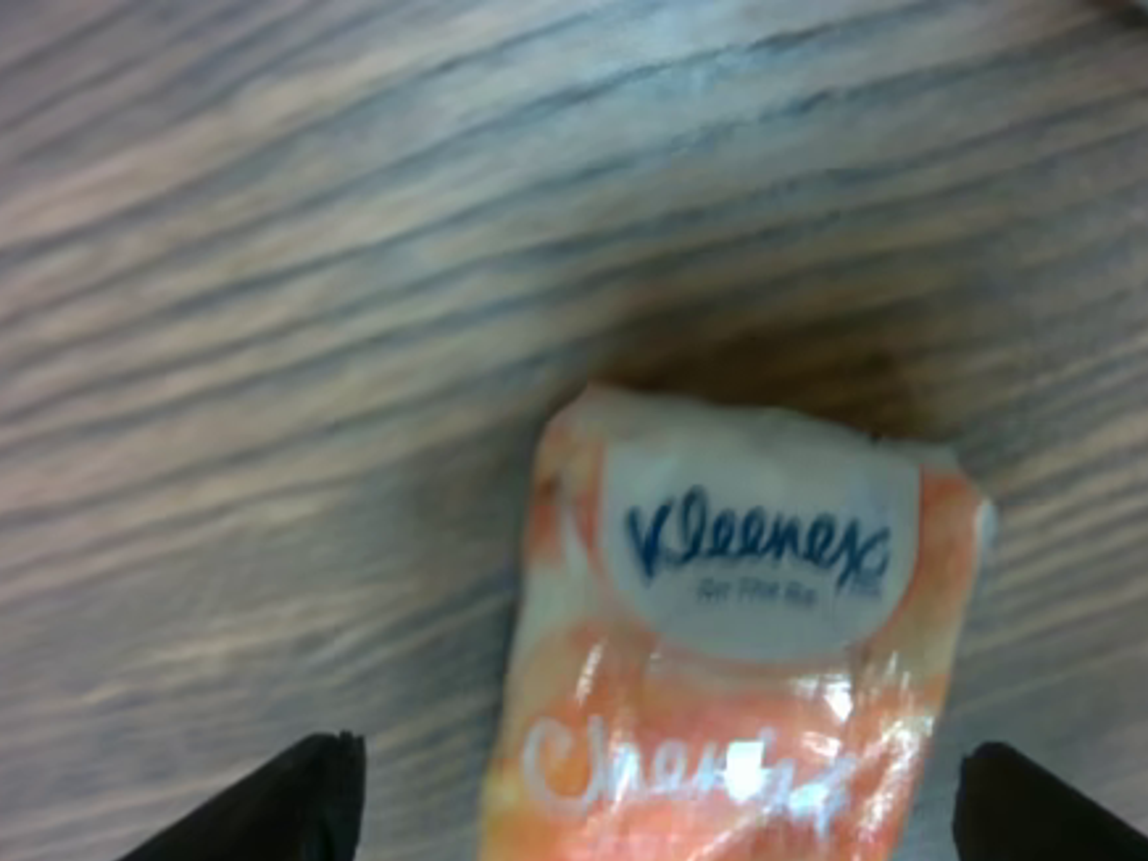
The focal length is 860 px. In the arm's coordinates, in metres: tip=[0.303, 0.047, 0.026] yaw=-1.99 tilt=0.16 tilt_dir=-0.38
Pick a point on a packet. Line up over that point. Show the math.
Packet: at (756, 541)
Spot straight below the gripper: (663, 752)
Error right in the image ≈ 0.010 m
Error up in the image ≈ 0.026 m
Image right, in the arm's axes = (cos(yaw), sin(yaw)) = (cos(-1.99), sin(-1.99)) = (-0.407, -0.913)
Image up, in the arm's axes = (-sin(yaw), cos(yaw)) = (0.913, -0.407)
Move = error right × image right + error up × image up = 0.010 × (-0.407, -0.913) + 0.026 × (0.913, -0.407) = (0.020, -0.020) m
Goal = tip + move = (0.303, 0.047) + (0.020, -0.020) = (0.323, 0.027) m
Distance to move = √(0.020² + (-0.020)²) = 0.028 m
Already lined up (within 0.02 m)? 0.028 ≥ 0.02, so no
